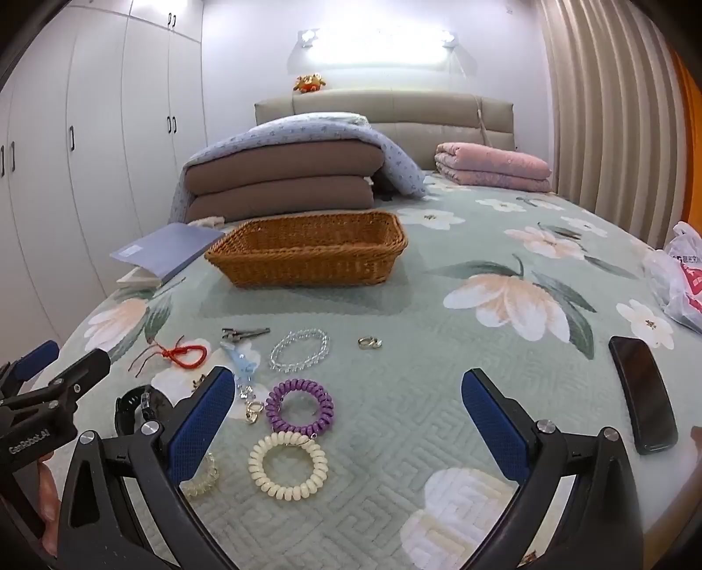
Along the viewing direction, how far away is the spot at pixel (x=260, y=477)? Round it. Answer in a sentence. The distance between the lens and the spot at pixel (x=260, y=477) is 6 inches.
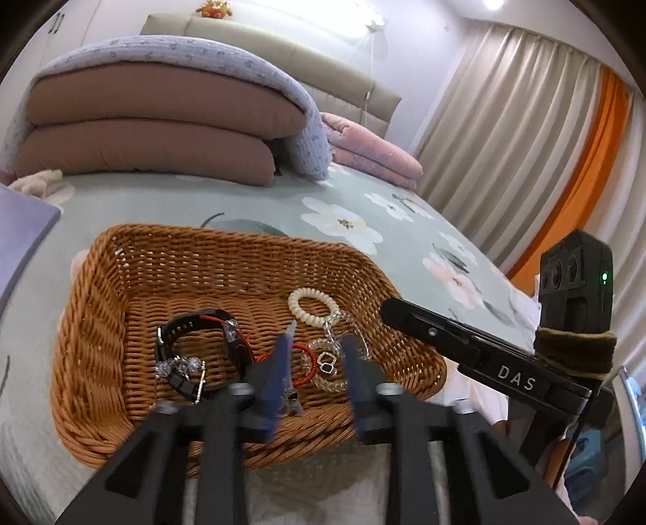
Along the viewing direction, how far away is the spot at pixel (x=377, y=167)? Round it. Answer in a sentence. The distance between the lens and the spot at pixel (x=377, y=167) is 47 inches.
